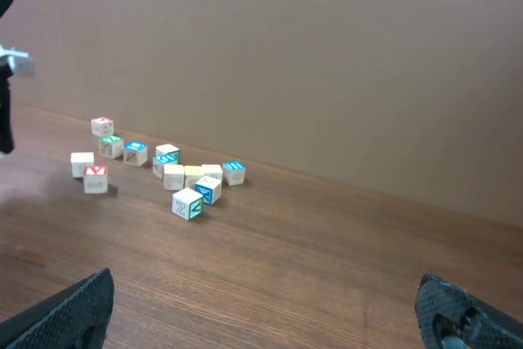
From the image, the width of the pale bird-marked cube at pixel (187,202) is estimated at 4.1 cm.
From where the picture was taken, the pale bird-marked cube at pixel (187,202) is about 42.0 cm away.
